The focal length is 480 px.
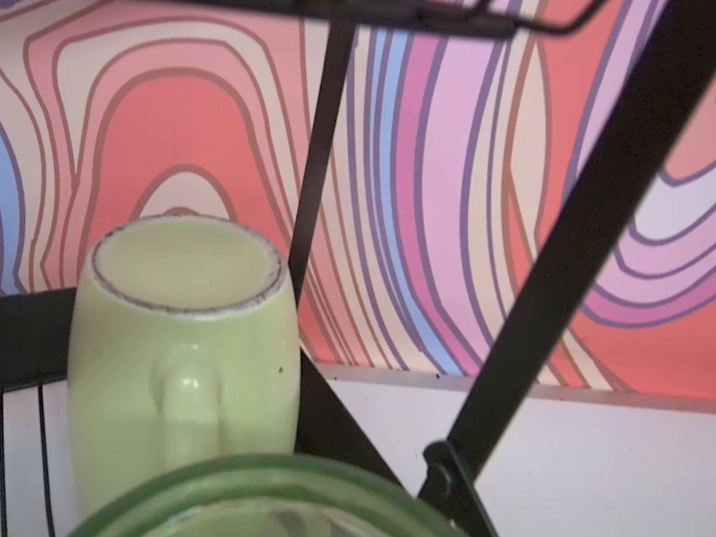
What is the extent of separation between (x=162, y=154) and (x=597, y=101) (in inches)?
9.69

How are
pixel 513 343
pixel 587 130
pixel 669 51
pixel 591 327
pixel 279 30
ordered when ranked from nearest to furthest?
1. pixel 669 51
2. pixel 513 343
3. pixel 279 30
4. pixel 587 130
5. pixel 591 327

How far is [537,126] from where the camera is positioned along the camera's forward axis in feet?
1.01

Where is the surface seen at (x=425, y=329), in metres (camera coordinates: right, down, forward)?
(0.044, 0.043, 0.354)

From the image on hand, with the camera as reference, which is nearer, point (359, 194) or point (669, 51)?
point (669, 51)

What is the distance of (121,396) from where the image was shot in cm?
12.0

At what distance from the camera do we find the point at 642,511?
282 mm

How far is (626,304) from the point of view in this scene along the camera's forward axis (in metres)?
0.38

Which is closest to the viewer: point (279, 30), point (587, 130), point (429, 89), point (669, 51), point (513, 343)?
point (669, 51)

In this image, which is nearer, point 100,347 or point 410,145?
point 100,347

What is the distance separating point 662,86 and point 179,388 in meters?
0.11

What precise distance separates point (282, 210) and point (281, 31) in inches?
3.52

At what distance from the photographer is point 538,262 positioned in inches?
4.38

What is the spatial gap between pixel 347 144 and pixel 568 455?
0.707 ft

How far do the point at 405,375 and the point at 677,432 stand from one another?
0.18m

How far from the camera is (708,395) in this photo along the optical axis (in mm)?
427

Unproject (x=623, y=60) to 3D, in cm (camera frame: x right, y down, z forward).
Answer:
(13.6, -10.1, 30.3)

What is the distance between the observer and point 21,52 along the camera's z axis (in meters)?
0.23

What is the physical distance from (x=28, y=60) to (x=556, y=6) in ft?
0.90

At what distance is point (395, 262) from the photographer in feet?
1.07

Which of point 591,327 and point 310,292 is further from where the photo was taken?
point 591,327

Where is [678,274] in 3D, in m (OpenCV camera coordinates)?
(0.208, 0.007, 0.371)

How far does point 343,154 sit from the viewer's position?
291 mm
